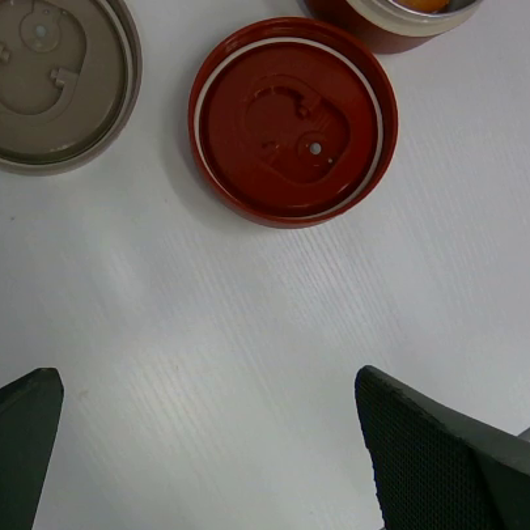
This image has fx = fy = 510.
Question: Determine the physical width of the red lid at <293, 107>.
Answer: I'd put it at 0.117 m.

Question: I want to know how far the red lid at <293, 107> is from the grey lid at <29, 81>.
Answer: Around 0.147 m.

